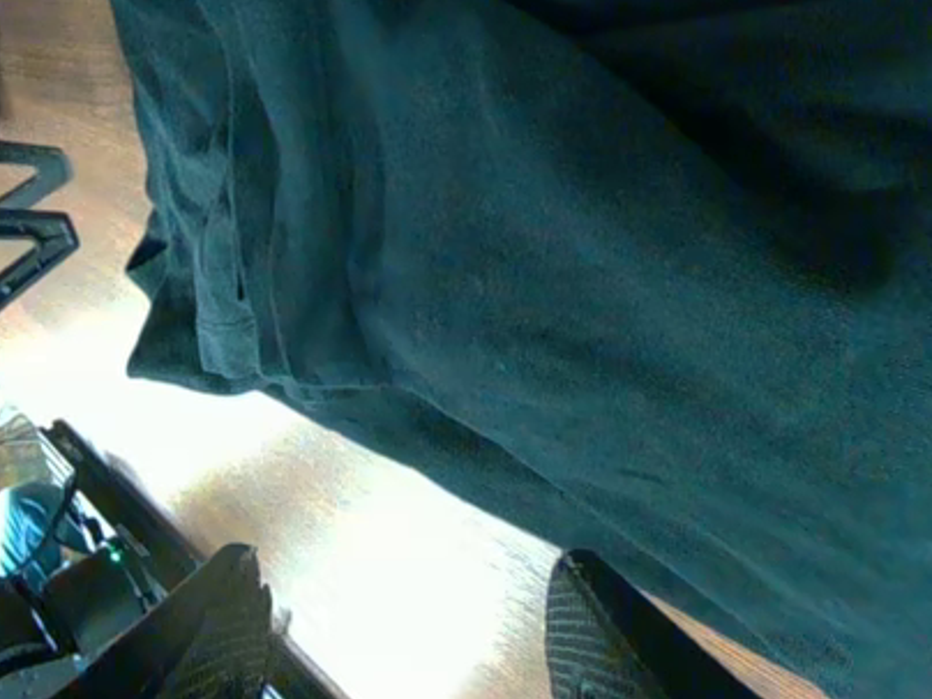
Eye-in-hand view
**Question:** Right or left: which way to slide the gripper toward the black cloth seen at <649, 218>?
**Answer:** right

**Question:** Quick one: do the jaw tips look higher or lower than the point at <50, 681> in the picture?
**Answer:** higher

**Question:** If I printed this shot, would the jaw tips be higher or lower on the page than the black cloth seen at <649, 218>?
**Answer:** lower

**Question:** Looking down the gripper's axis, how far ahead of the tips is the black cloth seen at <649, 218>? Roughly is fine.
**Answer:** 7 cm

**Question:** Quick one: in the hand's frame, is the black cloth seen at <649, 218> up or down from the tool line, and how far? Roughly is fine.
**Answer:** up: 3 cm

